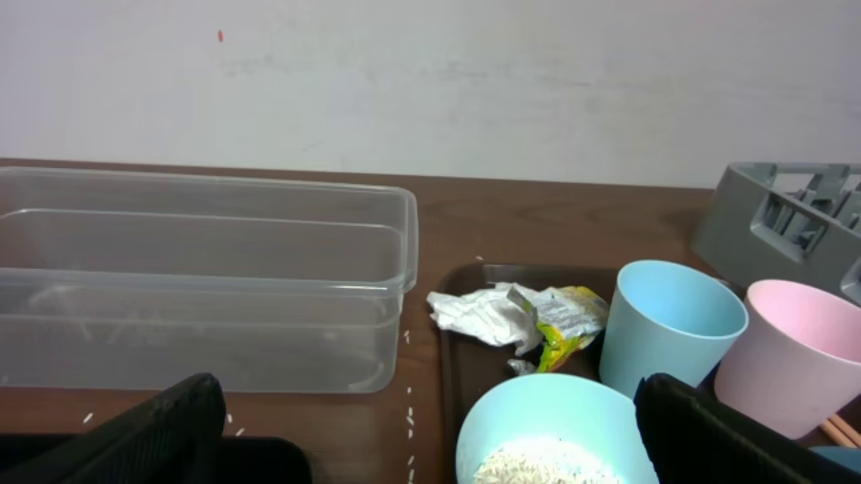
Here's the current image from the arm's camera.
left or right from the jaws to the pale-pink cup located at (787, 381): Right.
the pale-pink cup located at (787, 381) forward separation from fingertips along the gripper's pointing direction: 12 centimetres.
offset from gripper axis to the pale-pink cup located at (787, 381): Right: 21 centimetres, then down: 11 centimetres.
